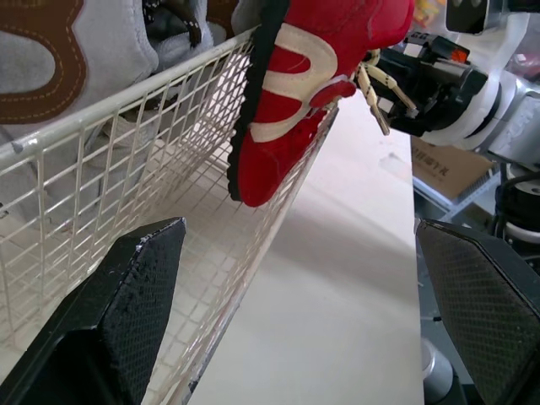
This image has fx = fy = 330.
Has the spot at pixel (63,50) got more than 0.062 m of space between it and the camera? Yes
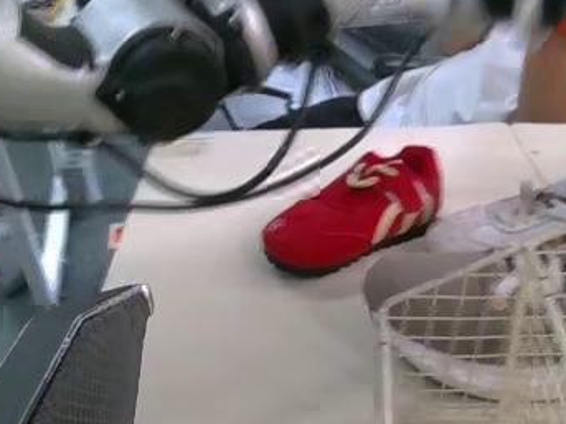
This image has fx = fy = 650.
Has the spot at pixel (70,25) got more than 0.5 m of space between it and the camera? No
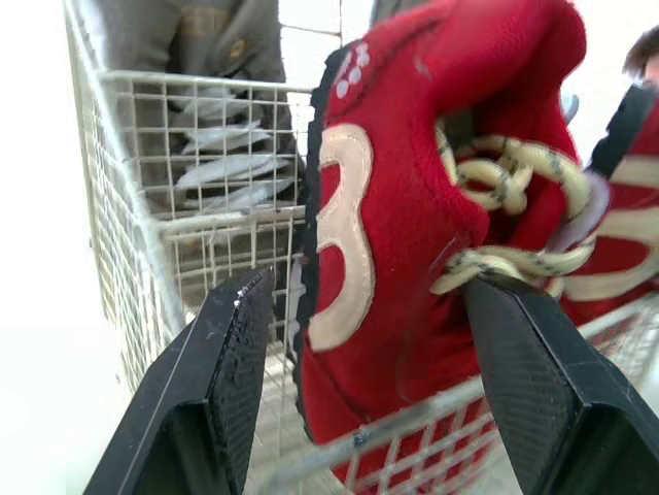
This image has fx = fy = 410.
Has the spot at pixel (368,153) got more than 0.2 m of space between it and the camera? No
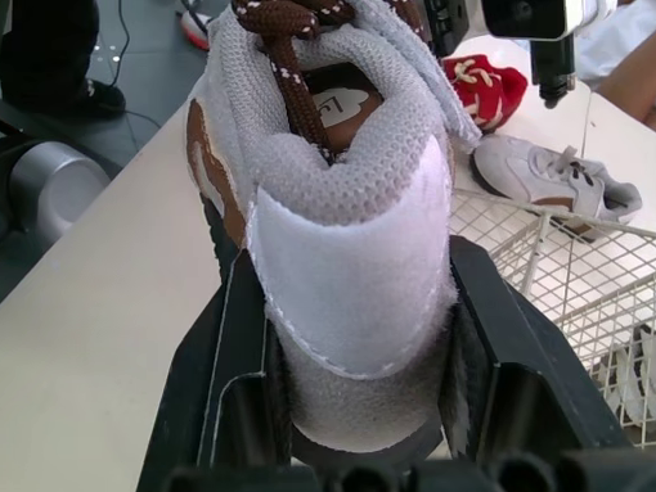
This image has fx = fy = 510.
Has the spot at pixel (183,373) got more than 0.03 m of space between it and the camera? Yes
